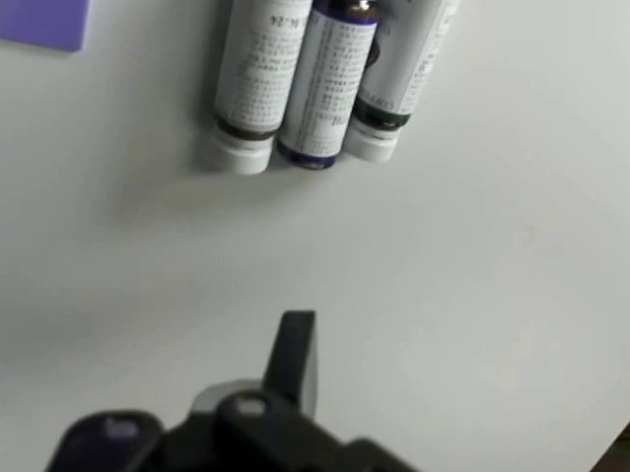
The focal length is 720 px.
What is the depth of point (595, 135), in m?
0.336
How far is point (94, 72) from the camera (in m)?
0.240
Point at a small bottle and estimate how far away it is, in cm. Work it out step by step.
Position in the image: (329, 66)
Edges: (305, 44), (367, 59)
Size in the image = sqrt((367 - 305)**2 + (59 - 44)**2) = 64 px
Physical size ~ 2.2 cm
Depth = focal length * physical size / size in the image = 720 * 2.2 / 64 = 24.8 cm
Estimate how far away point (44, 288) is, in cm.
28.6
